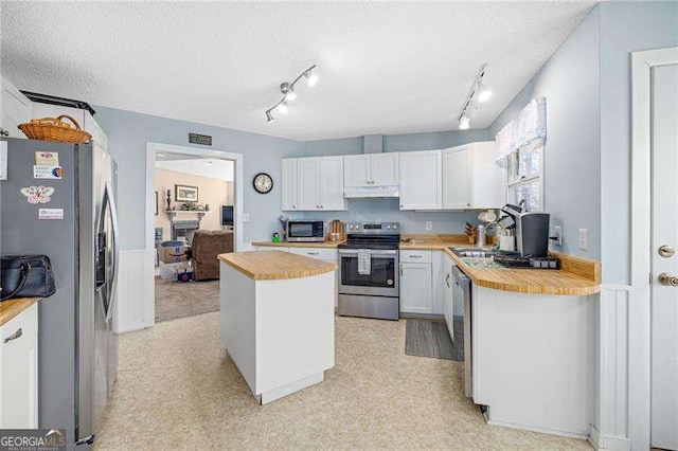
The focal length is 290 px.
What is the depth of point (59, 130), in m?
1.479
